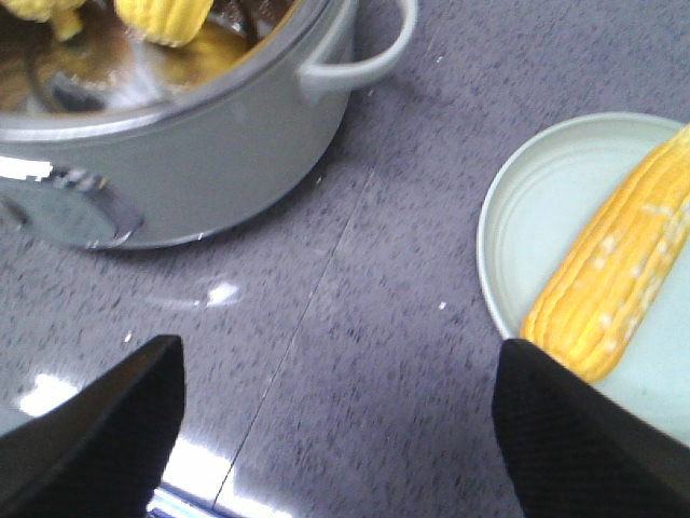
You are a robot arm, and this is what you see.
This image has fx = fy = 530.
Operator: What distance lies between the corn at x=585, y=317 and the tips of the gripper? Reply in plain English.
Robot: Looks like 18.4 cm.
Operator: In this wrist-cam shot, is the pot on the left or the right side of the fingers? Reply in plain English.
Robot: I'm going with left.
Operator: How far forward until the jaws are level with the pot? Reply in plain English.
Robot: I'd say 12.2 cm.
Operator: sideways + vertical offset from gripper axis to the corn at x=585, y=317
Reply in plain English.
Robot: Shift 11.7 cm right and 5.7 cm down.
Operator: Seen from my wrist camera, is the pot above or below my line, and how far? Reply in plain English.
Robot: It's 1.8 cm up.
